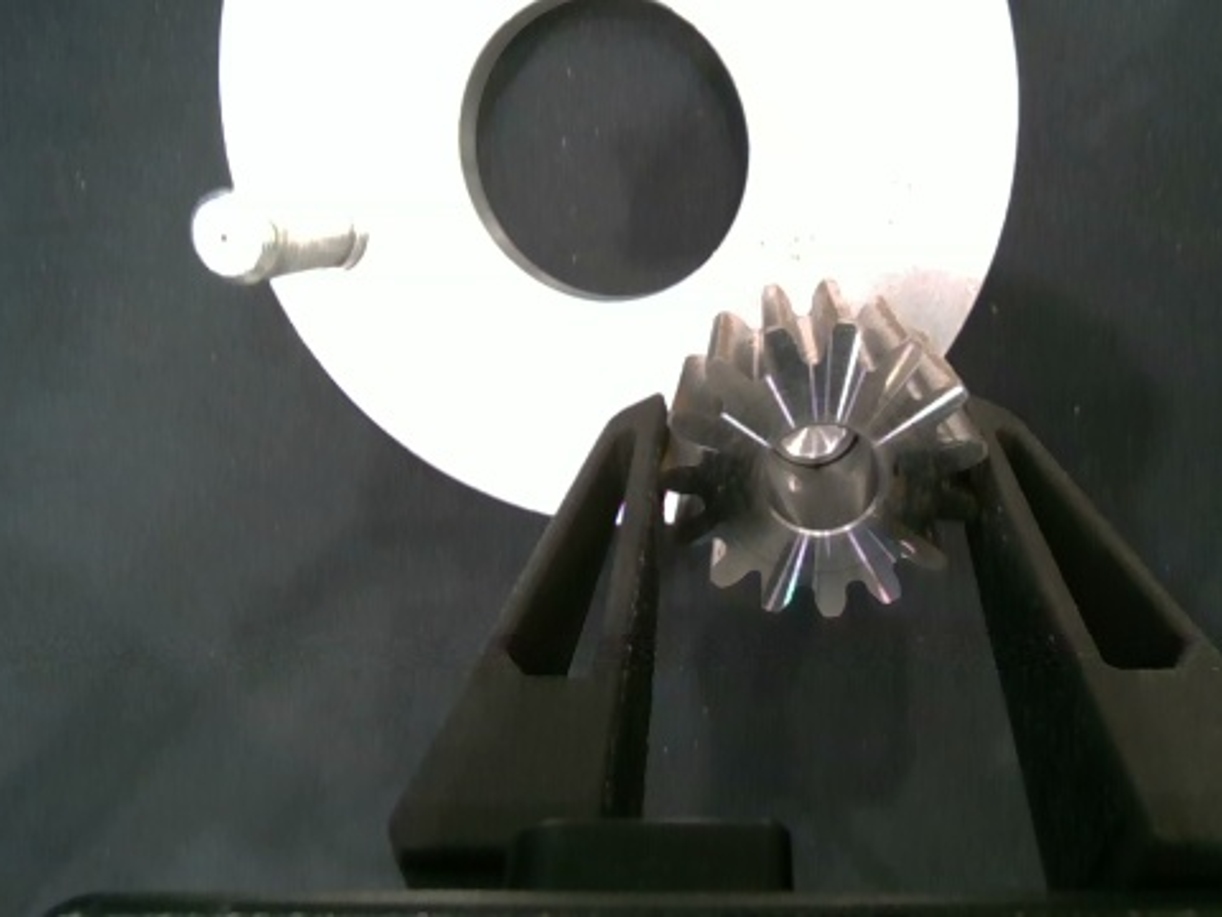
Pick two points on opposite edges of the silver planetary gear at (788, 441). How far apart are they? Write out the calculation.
Physical size ≈ 3.6 cm
Edge pixels: (675, 398), (932, 496)
Size in the image = √((932 - 675)² + (496 - 398)²) = 275 px
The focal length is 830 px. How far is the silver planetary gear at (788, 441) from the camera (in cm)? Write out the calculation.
Depth = focal length · physical size / size in the image = 830 · 3.6 / 275 = 10.9 cm
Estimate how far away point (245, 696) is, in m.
0.20
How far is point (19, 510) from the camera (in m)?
0.19
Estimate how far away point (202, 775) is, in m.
0.21
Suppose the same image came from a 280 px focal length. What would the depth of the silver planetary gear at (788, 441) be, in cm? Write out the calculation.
Depth = focal length · physical size / size in the image = 280 · 3.6 / 275 = 3.7 cm
